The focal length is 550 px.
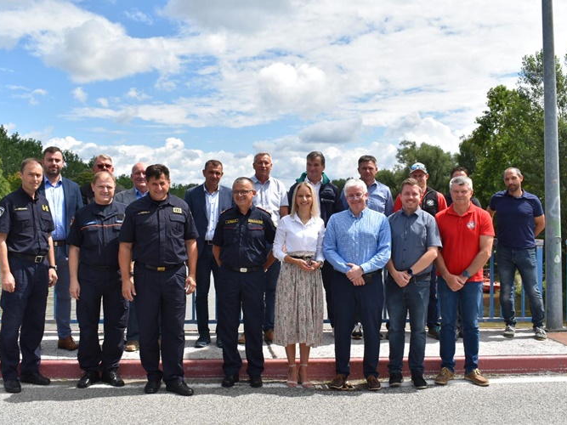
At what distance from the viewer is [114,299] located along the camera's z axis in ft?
17.5

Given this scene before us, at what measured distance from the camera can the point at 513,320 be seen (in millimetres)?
7091

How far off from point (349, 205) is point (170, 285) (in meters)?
1.90

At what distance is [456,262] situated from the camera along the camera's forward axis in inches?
214

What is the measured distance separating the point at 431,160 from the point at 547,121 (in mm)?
51355

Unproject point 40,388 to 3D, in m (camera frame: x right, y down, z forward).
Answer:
(-2.37, 1.72, 5.28)

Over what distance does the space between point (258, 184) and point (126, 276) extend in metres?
2.08

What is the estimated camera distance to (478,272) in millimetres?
5464

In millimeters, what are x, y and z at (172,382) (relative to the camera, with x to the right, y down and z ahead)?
(-1056, 1620, 5194)

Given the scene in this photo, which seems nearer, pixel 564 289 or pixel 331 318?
pixel 331 318

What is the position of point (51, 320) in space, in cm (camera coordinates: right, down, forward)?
(-306, 142, 714)

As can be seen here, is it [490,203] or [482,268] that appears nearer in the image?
[482,268]

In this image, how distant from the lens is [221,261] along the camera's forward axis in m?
5.46

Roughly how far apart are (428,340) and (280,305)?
235cm

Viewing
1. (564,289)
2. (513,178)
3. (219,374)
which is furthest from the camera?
(564,289)

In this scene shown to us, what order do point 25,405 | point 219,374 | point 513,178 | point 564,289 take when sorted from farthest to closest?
1. point 564,289
2. point 513,178
3. point 219,374
4. point 25,405

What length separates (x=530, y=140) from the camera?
107 ft

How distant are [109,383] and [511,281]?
5085 millimetres

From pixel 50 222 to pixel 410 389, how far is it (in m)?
3.96

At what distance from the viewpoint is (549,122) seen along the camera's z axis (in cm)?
749

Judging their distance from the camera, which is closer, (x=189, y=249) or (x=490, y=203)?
(x=189, y=249)

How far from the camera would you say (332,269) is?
632 cm

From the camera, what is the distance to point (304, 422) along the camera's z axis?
4423 mm
